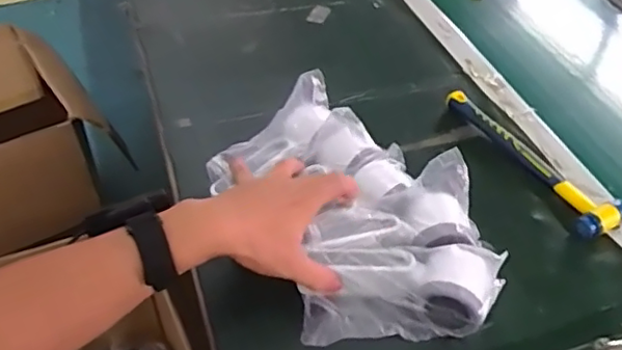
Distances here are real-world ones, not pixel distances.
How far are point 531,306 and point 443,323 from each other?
0.09 metres

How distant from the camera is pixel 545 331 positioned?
536 millimetres

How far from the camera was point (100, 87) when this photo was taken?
1.90 metres

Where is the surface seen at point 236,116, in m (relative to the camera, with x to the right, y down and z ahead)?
(-0.090, -0.070, 0.750)

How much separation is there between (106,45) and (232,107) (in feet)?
4.50

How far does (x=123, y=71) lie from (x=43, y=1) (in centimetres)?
71.9

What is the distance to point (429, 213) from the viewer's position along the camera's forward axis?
55.3 cm

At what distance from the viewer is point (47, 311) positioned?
435 millimetres

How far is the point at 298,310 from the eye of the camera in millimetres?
552

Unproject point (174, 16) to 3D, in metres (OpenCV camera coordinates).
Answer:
(-0.193, -0.226, 0.884)

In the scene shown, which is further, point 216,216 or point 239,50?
point 239,50

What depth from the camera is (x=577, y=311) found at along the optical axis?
1.815ft

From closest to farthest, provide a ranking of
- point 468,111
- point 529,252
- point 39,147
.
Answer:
point 529,252
point 468,111
point 39,147

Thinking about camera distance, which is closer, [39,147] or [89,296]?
[89,296]

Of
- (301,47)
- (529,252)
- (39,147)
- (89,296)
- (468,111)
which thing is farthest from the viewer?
(39,147)

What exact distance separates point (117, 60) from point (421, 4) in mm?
1246

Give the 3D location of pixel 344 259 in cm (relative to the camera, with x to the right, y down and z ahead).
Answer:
(2.9, 7.3, 53.8)

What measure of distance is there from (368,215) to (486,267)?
115mm

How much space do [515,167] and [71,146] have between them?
2.774 ft

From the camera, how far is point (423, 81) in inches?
31.62

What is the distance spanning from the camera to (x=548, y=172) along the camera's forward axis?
2.187 feet

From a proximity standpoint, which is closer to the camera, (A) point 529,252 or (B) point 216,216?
(B) point 216,216

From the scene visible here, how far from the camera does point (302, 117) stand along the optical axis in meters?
0.65
